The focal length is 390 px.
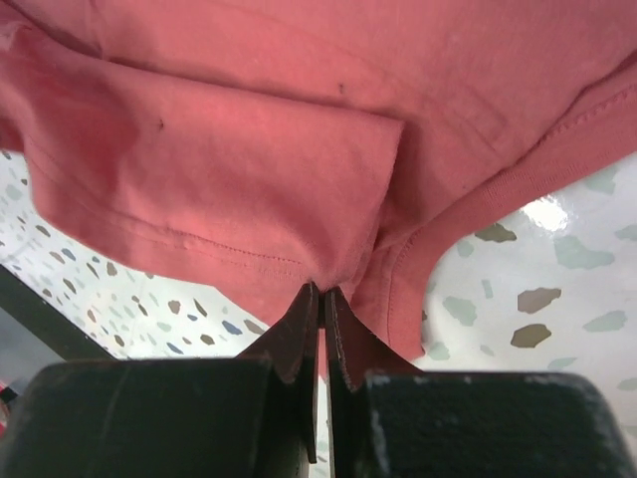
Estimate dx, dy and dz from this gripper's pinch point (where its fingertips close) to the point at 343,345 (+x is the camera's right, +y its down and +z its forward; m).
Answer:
(0.005, 0.004, -0.063)

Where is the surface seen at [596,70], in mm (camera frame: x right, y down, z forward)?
(81, -52, 116)

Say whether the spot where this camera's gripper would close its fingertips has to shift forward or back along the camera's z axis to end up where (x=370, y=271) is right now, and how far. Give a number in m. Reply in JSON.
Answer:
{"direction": "forward", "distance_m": 0.057}

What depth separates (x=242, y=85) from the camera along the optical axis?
0.576 feet

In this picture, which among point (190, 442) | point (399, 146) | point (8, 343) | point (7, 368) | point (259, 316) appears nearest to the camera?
point (190, 442)

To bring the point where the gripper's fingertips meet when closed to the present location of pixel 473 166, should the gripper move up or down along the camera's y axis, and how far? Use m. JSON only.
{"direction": "up", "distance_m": 0.047}

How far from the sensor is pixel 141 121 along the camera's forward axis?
198mm

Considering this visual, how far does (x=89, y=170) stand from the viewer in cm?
20.8

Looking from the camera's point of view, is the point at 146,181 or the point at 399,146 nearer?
the point at 399,146

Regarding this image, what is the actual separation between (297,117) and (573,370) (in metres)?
0.176

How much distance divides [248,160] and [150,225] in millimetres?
73

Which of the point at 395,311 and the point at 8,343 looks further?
the point at 8,343

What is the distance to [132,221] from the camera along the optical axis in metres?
0.216

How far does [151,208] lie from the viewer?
0.206 m

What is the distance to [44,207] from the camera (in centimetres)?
21.9

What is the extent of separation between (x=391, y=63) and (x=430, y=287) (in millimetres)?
108

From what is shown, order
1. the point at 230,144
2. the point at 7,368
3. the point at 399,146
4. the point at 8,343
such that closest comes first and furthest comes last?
the point at 399,146, the point at 230,144, the point at 8,343, the point at 7,368

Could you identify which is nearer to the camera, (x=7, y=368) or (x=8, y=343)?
(x=8, y=343)

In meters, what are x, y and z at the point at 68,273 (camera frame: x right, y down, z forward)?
(-0.263, 0.029, 0.394)

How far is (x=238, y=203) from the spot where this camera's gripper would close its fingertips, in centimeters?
6.4

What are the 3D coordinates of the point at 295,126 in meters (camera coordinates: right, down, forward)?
(-0.013, -0.050, 0.165)

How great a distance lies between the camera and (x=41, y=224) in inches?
14.26

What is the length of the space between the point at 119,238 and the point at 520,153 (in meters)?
0.208

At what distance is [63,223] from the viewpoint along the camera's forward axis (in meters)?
0.223

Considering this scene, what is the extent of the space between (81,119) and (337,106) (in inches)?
5.36

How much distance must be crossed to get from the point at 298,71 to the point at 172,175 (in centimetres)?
8.4

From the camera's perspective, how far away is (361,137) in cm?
15.5
